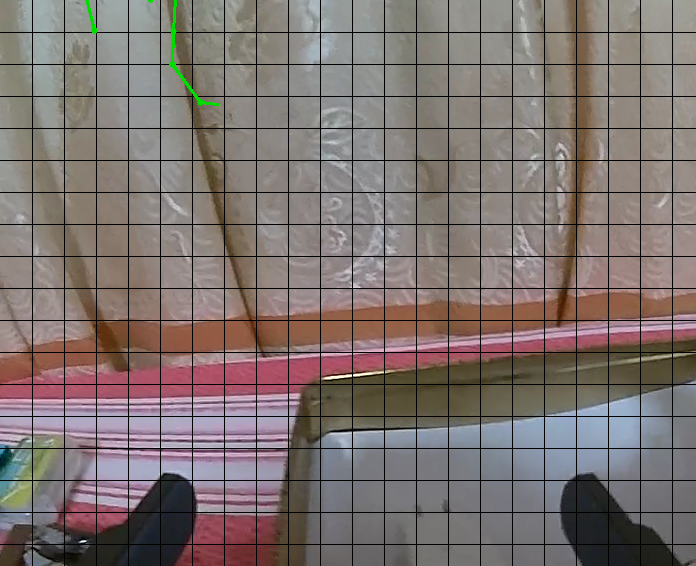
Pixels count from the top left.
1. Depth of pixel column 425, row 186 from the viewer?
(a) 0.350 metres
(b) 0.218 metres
(a)
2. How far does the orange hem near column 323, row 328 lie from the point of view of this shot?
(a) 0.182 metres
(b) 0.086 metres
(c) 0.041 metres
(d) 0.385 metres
(d)
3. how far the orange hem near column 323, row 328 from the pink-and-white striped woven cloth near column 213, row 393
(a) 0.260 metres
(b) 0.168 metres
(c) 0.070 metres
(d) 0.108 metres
(d)
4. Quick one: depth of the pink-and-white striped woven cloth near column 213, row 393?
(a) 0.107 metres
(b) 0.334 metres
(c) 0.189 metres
(b)
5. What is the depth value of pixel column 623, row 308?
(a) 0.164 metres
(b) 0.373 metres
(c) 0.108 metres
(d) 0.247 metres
(b)
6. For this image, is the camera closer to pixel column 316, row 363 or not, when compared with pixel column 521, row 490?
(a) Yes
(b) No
(b)
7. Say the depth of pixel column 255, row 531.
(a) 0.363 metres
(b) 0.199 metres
(b)
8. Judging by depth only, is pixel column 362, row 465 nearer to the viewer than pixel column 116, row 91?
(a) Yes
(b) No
(a)
